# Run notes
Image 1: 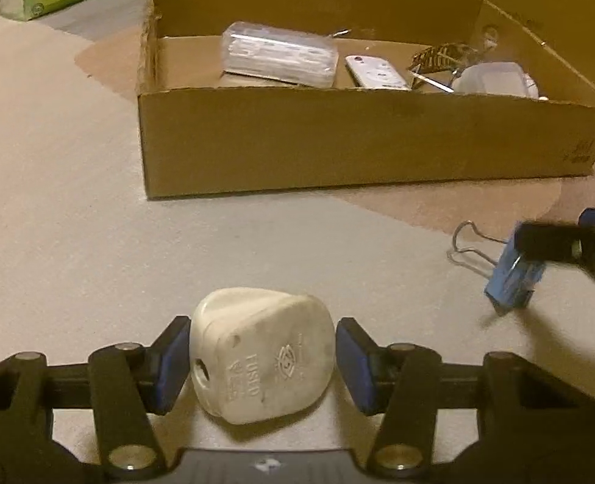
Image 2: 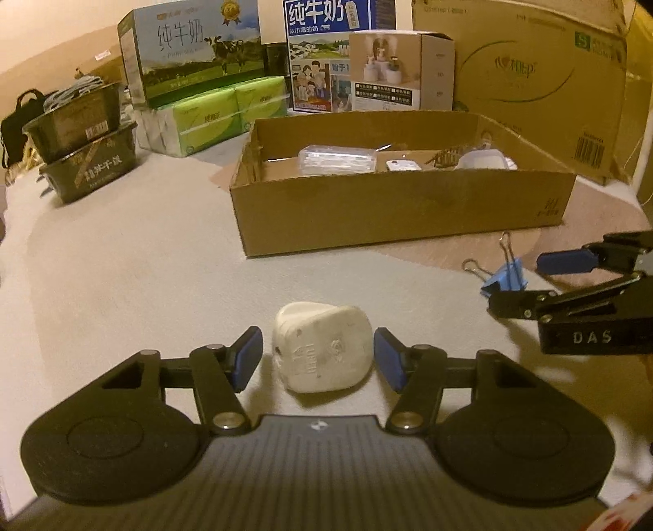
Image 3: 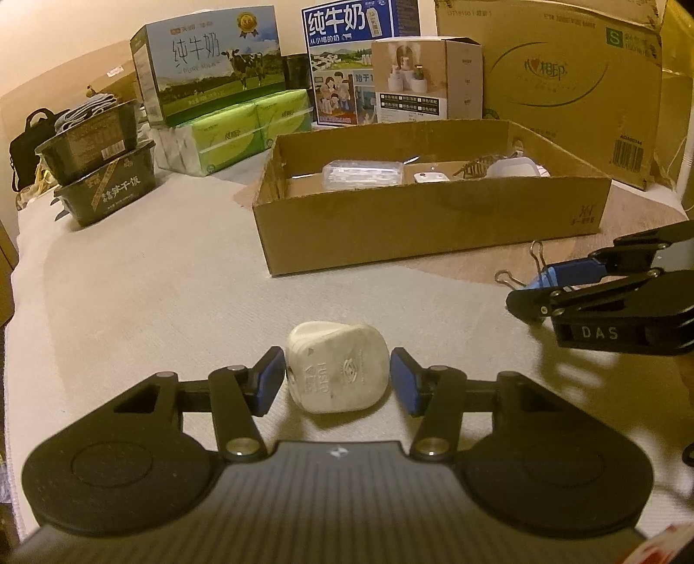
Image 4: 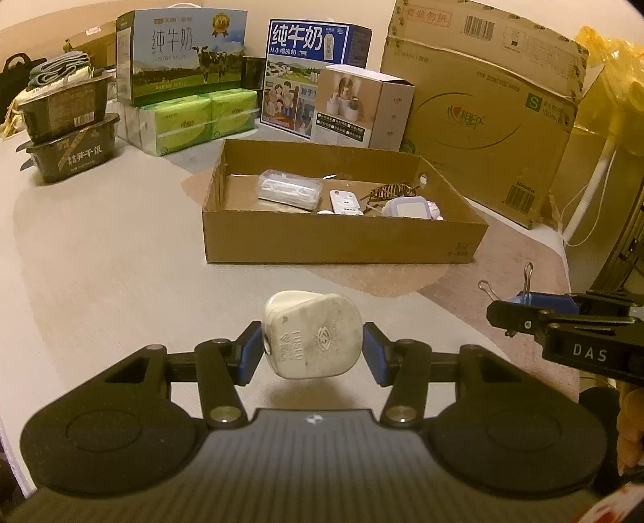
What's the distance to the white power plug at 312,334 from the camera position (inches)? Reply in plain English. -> I'd estimate 5.4 in.
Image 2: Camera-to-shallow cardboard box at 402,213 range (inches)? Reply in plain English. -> The shallow cardboard box at 402,213 sits about 9.1 in away.
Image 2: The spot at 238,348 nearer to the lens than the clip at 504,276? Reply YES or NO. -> YES
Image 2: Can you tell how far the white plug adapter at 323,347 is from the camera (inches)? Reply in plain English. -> Roughly 5.4 in from the viewpoint.
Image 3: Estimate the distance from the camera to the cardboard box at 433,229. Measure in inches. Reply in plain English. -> 9.5 in.
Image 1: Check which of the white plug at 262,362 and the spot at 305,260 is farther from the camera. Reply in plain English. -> That's the spot at 305,260.
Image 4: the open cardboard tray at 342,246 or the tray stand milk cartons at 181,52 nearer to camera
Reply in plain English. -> The open cardboard tray, by the look of it.
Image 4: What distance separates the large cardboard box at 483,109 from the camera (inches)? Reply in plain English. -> Estimated at 17.4 in.
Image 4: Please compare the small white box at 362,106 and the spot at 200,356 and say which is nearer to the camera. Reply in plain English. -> The spot at 200,356.
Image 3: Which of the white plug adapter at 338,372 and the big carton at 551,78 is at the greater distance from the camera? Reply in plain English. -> The big carton, I'd say.
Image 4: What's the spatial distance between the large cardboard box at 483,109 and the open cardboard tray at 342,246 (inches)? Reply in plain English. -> Just about 15.9 in.
